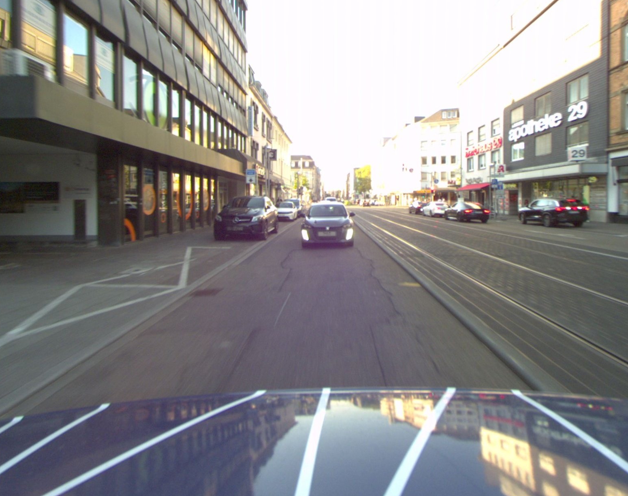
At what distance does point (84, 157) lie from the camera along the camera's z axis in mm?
11685

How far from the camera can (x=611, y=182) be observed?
2065 cm

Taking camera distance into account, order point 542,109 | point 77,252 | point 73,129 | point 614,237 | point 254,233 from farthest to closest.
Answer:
point 542,109 > point 614,237 > point 254,233 > point 77,252 > point 73,129

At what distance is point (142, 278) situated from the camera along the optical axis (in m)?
8.28

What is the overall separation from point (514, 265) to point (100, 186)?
1211cm

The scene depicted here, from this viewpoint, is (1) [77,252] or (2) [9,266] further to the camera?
(1) [77,252]

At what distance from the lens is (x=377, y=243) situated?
13.1 m

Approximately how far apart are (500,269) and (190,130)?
15.3 metres

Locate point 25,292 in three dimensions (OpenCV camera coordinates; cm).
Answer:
(-527, 77, 709)

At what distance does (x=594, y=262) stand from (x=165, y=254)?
11.8 meters

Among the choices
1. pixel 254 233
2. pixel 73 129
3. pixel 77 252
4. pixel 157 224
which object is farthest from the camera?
pixel 157 224

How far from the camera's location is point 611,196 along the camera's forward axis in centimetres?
2075

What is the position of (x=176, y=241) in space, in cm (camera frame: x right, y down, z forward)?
(-528, -29, 1448)

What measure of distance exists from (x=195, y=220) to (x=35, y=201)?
7.27m

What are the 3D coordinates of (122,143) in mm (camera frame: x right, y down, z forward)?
(-4822, -2673, 9245)

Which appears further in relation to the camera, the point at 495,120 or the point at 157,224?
the point at 495,120

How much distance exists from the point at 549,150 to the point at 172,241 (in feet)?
87.9

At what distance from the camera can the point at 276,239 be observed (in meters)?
15.6

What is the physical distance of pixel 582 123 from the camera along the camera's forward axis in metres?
22.5

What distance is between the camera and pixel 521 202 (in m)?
30.8

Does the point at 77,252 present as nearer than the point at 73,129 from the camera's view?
No

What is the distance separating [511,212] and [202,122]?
2801cm

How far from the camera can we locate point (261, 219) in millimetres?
13845
